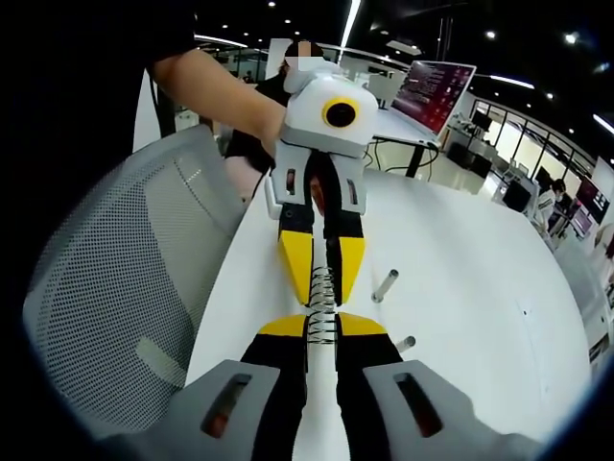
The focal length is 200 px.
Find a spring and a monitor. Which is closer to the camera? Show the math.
Spring: pixel (320, 328), depth ≈ 11.3 cm
Monitor: pixel (434, 86), depth ≈ 39.8 cm
Compare the depths: 11.3 < 39.8
Closer to the camera: spring
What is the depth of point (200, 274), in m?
0.240
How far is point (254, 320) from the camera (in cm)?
21.0
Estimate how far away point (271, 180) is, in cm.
15.4
